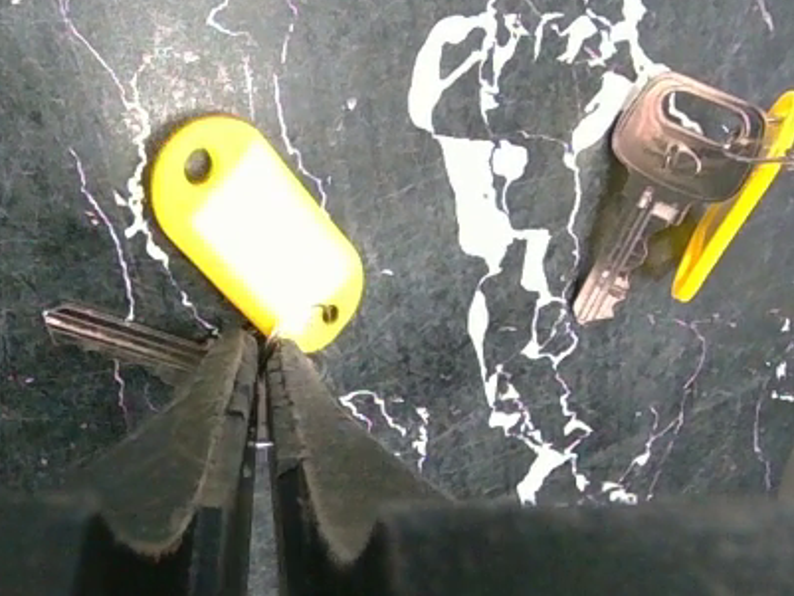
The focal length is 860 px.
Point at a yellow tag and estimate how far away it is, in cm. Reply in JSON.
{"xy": [242, 220], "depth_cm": 13.8}
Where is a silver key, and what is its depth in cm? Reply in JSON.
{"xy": [686, 165], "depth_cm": 16.1}
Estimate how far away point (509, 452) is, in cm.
19.0
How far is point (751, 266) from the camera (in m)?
0.197
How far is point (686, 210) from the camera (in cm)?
16.6
